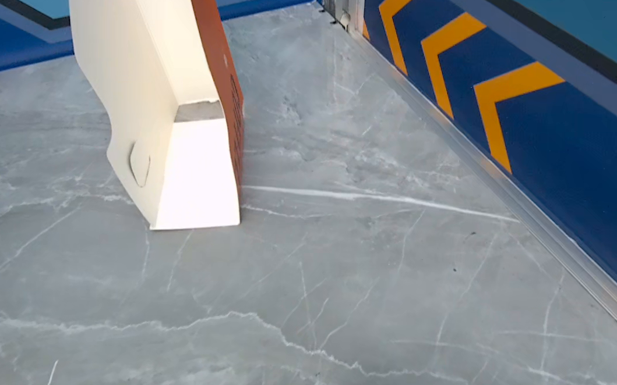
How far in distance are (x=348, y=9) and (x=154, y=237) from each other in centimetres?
36.7

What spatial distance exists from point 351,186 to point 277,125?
3.28 inches

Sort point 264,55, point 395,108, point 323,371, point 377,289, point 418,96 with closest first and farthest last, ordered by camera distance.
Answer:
point 323,371, point 377,289, point 395,108, point 264,55, point 418,96

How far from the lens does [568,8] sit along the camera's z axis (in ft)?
0.83

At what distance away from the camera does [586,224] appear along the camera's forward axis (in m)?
0.28

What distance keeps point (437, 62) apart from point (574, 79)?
0.488ft

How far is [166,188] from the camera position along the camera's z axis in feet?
0.91

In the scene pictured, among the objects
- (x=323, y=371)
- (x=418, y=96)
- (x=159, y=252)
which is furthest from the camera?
(x=418, y=96)

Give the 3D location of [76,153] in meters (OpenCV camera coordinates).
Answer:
(-0.167, -0.024, 0.308)

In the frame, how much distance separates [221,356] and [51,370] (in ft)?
0.27

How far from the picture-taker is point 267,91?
351mm

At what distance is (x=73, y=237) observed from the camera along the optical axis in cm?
25.8

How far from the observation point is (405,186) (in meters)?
0.27

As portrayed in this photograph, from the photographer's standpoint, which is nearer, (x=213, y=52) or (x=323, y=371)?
(x=323, y=371)

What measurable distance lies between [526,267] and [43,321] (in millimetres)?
275

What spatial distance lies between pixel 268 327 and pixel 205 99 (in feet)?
0.66

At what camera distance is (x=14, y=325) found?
22.1cm

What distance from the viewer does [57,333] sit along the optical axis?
0.22 m

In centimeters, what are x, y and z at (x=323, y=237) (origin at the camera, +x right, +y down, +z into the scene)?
(1.0, 2.7, 24.7)

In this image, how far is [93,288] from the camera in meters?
0.23

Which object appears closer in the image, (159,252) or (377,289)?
(377,289)

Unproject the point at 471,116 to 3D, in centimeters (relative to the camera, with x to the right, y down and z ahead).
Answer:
(15.6, -6.7, 36.6)

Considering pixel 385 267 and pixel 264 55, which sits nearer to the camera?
pixel 385 267
